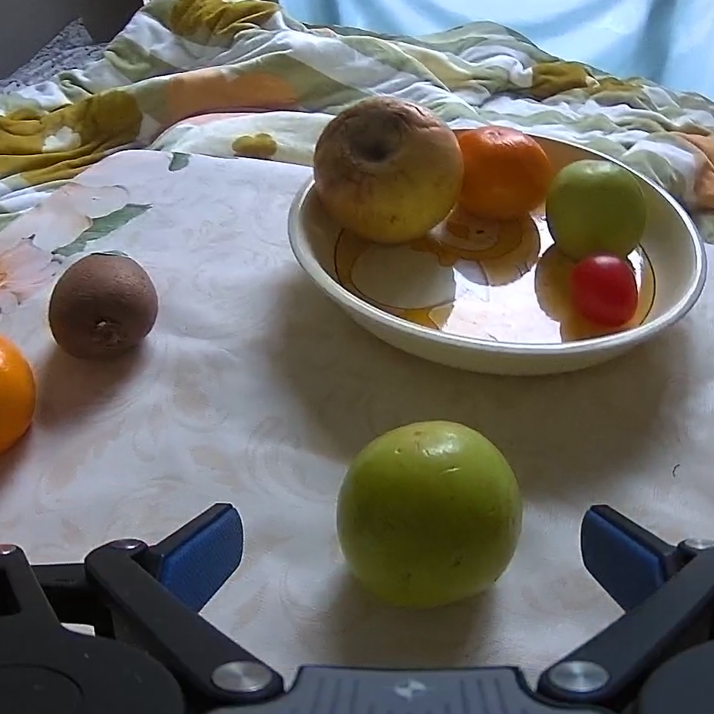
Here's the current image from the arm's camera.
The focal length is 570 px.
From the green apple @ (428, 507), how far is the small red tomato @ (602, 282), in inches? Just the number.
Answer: 5.4
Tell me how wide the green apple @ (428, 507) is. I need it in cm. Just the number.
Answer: 5.1
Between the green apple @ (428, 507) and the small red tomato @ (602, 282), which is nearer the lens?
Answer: green apple
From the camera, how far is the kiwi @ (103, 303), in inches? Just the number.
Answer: 8.4
